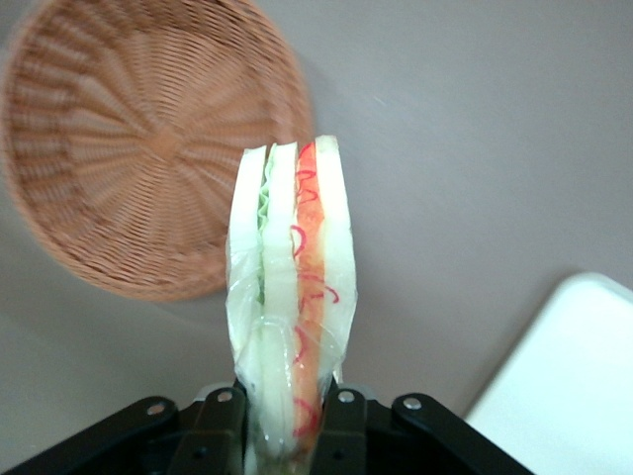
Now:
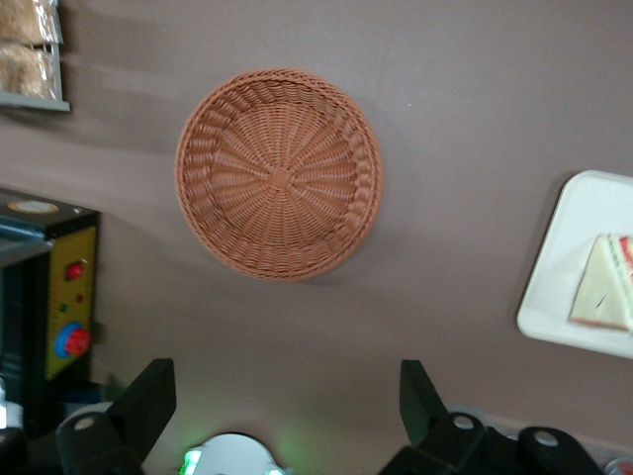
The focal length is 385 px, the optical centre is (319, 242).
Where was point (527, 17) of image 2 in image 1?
[573, 31]
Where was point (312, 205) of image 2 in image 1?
[199, 196]
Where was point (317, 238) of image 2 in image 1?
[193, 247]
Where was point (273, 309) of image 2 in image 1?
[105, 329]
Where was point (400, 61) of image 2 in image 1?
[382, 34]
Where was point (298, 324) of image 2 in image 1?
[134, 361]
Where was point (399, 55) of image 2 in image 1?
[383, 26]
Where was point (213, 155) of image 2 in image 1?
[78, 78]
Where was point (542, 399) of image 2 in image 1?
out of view
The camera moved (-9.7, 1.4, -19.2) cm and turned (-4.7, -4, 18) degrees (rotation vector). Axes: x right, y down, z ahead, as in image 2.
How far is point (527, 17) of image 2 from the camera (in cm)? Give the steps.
Match in image 1: (573, 31)
Lens distortion: small
Corrected for the turn = (573, 31) rotated by (4.7, 4, -18) degrees = (537, -105)
Parallax in y = -105 − 17 = -122 px
Pixels from centre = -105 − 242 = -347 px
Depth = (focal length × move down − pixels from centre × move ahead) ÷ parallax = (385 × 1.4 − (-347) × (-19.2)) ÷ (-122) = (539 − 6662.4) ÷ (-122) = -6123.4 ÷ (-122) = 50.2 cm
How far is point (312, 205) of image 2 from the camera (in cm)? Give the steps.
Match in image 1: (199, 196)
Lens distortion: small
Corrected for the turn = (199, 196) rotated by (4.7, 4, -18) degrees = (213, 200)
Parallax in x = 213 − 312 = -99 px
Pixels from centre = 213 − 319 = -106 px
Depth = (focal length × move right − pixels from centre × move ahead) ÷ parallax = (385 × (-9.7) − (-106) × (-19.2)) ÷ (-99) = (-3734.5 − 2035.2) ÷ (-99) = -5769.7 ÷ (-99) = 58.3 cm
